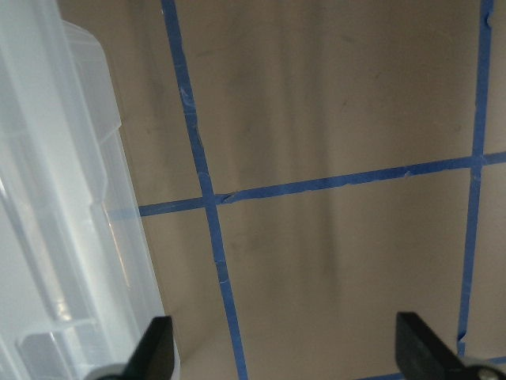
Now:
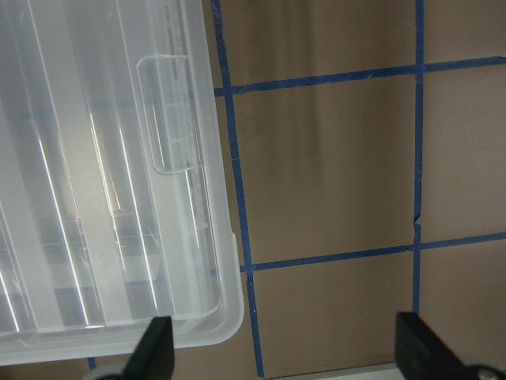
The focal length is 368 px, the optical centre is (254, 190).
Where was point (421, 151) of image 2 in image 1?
[473, 262]
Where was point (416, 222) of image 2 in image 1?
[460, 341]
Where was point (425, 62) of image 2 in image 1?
[486, 151]
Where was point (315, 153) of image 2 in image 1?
[331, 270]
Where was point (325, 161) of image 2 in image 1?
[344, 278]
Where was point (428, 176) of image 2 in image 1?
[479, 290]
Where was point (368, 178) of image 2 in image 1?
[400, 296]
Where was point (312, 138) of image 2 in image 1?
[327, 252]
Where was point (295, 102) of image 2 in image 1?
[303, 211]
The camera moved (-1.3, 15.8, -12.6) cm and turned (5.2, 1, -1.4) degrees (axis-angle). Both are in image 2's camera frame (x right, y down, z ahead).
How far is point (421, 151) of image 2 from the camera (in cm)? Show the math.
In image 1: (473, 262)
Lens distortion: small
Without the rotation = (473, 262) rotated by (-5.2, -1, 1.4) degrees = (467, 302)
Shift in y = 302 − 151 = 151 px
Pixels from centre = 302 − 190 = 112 px
Depth = (focal length × move down − pixels from centre × move ahead) / shift = (368 × 15.8 − 112 × (-12.6)) / 151 = (5814.4 − (-1411.2)) / 151 = 7225.6 / 151 = 47.9 cm
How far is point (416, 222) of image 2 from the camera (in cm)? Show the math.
In image 1: (460, 341)
Lens distortion: small
Without the rotation = (460, 341) rotated by (-5.2, -1, 1.4) degrees = (456, 385)
Shift in y = 385 − 222 = 163 px
Pixels from centre = 385 − 190 = 195 px
Depth = (focal length × move down − pixels from centre × move ahead) / shift = (368 × 15.8 − 195 × (-12.6)) / 163 = (5814.4 − (-2457)) / 163 = 8271.4 / 163 = 50.7 cm
